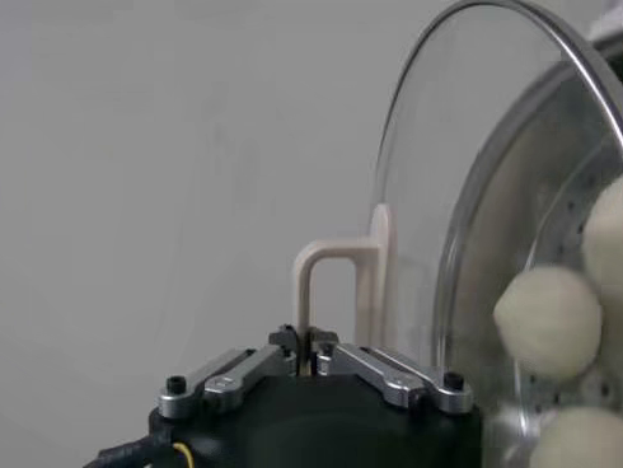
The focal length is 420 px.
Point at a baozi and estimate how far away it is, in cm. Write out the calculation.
Location: (548, 319)
Opposite edges: (547, 266), (547, 379)
Span in the image = 379 - 266 = 113 px
True span ≈ 7.7 cm
Depth = focal length × true span / span in the image = 420 × 7.7 / 113 = 28.6 cm
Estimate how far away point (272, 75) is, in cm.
50.9
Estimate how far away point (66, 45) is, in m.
0.51
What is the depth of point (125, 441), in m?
0.52
